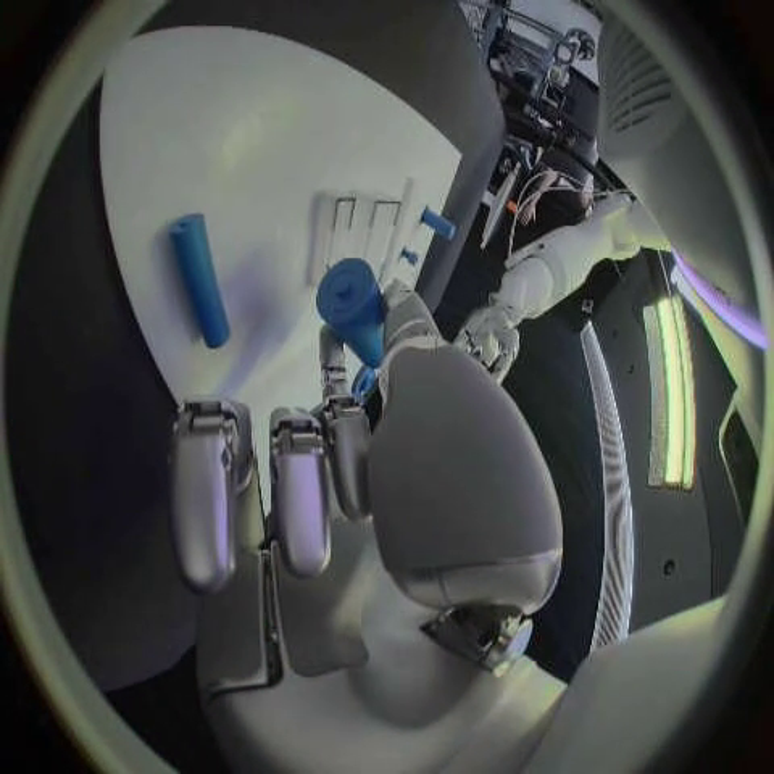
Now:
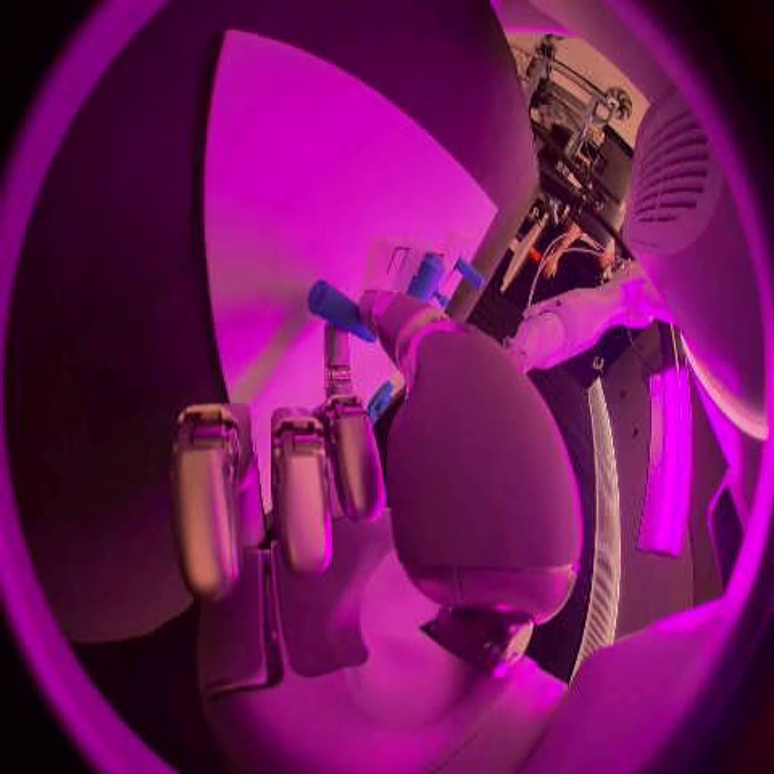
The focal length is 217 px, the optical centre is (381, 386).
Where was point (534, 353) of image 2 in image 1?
[521, 305]
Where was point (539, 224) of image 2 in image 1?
[512, 174]
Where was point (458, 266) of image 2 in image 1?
[425, 219]
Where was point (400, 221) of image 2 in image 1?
[340, 171]
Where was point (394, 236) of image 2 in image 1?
[335, 189]
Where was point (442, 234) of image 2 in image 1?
[398, 183]
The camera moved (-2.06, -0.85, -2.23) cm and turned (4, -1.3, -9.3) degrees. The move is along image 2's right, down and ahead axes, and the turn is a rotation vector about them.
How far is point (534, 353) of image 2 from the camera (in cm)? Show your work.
In image 1: (521, 305)
Lens distortion: too large to triangulate
Depth ≈ 38.0 cm
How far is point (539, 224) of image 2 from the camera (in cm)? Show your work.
In image 1: (512, 174)
Lens distortion: too large to triangulate
Depth ≈ 109.1 cm
